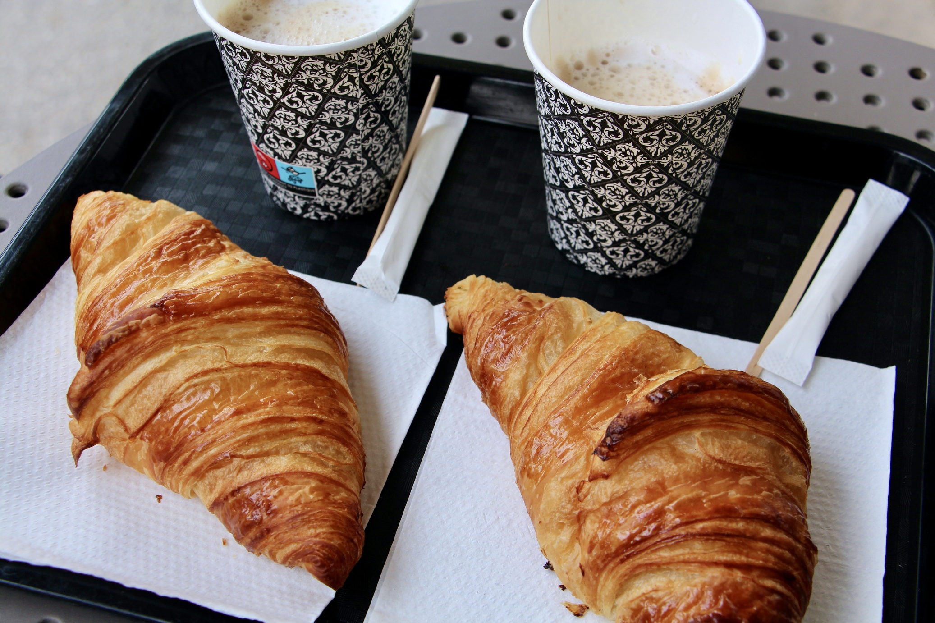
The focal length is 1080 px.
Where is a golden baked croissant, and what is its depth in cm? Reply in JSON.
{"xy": [217, 380], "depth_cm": 35.6}
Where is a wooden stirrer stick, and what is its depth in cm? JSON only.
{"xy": [803, 276], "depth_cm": 41.3}
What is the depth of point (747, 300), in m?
0.428
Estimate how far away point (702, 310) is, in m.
0.426
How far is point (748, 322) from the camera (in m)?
0.421
